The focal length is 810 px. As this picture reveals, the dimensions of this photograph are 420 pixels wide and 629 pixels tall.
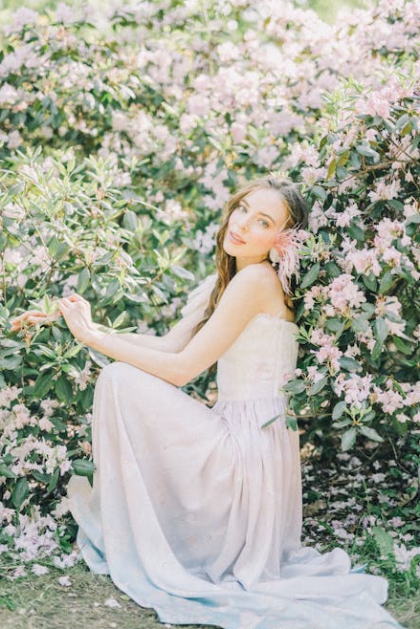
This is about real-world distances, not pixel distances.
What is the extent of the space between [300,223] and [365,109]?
0.44m

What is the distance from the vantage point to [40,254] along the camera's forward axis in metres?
3.11

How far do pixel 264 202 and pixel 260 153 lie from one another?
111 cm

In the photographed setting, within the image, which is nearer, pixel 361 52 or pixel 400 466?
pixel 400 466

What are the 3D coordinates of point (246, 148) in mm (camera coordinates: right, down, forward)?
(178, -813, 3957)

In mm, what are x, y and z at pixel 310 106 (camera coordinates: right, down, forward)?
(491, -1018, 3949)

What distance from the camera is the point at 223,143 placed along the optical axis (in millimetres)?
3912

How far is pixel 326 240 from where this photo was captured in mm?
2706

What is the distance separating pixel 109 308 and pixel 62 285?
0.23 meters

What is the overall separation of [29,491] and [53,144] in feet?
6.93

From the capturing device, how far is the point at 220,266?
9.73 ft

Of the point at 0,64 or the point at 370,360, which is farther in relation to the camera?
the point at 0,64

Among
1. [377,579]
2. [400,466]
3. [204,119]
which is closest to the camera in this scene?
[377,579]

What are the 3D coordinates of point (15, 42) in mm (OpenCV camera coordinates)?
(-1002, -1404, 4171)

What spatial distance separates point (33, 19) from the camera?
4.09 m

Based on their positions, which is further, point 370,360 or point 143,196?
point 143,196

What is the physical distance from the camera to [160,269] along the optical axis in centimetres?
330

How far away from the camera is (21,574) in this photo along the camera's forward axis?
2669mm

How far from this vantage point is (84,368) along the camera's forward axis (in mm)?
2960

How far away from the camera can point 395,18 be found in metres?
4.11

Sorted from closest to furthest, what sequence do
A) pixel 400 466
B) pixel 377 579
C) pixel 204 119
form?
pixel 377 579, pixel 400 466, pixel 204 119

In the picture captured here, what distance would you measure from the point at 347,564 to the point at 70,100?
8.43 feet

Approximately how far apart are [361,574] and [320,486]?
0.99 meters
